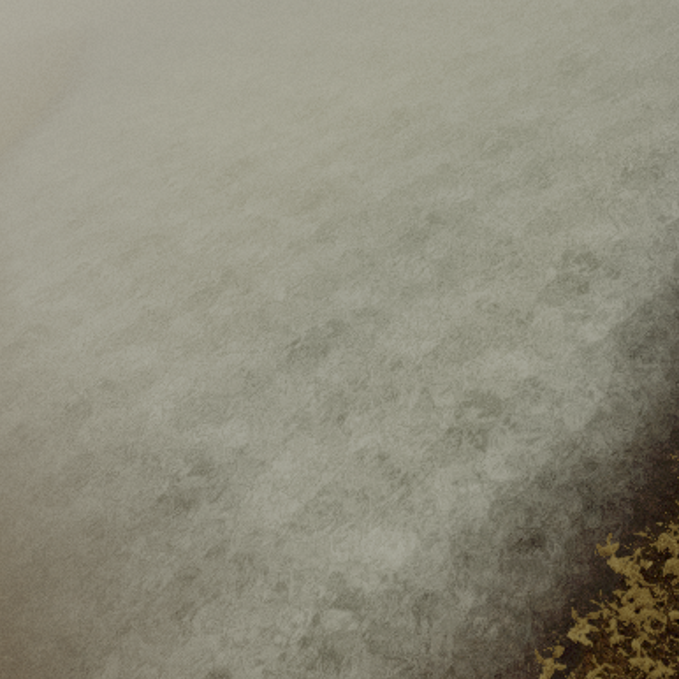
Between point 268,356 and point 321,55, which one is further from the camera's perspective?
point 321,55

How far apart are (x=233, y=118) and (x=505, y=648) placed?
25.6m

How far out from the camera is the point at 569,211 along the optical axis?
16266 mm

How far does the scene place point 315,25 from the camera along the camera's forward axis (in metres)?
33.3

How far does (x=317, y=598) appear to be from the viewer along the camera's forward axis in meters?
11.8

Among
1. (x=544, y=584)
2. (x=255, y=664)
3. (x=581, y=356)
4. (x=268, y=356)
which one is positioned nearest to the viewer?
(x=544, y=584)

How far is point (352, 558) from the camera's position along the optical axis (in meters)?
12.1

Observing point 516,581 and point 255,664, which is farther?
point 255,664

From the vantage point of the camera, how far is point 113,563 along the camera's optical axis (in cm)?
1369

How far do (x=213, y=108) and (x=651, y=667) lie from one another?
95.7ft

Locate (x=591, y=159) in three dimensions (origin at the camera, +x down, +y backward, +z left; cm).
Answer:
(-592, -1741, -826)

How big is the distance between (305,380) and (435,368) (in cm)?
351

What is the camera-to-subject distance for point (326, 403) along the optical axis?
1469 cm

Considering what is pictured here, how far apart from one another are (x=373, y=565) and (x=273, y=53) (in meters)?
30.1

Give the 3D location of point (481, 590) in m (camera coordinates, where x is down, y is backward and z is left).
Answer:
(4.51, -10.82, -2.62)

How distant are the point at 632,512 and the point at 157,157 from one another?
2511 cm

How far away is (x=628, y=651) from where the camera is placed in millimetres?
9457

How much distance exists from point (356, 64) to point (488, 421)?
2226cm

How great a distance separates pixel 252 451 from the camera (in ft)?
47.4

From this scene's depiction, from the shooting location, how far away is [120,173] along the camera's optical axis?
27204 mm

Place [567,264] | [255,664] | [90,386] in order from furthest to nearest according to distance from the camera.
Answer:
[90,386], [567,264], [255,664]

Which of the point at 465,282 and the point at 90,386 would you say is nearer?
the point at 465,282
